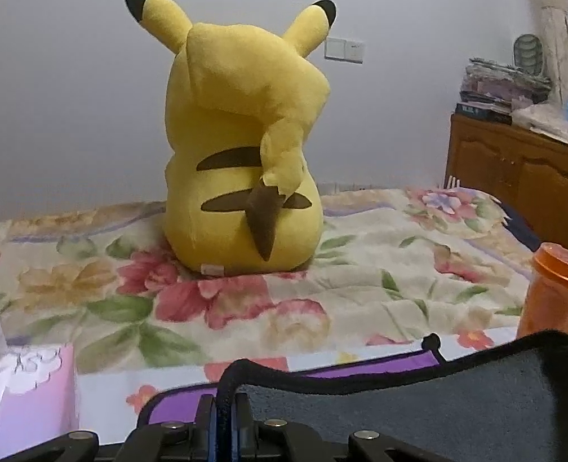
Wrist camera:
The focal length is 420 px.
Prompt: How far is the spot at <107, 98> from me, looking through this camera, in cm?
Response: 131.8 cm

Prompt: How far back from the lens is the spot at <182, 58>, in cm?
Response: 50.9 cm

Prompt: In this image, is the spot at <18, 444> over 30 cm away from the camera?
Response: No

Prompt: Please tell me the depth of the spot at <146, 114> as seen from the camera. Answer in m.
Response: 1.385 m

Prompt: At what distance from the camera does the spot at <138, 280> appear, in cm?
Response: 54.5 cm

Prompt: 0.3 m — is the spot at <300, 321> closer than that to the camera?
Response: No

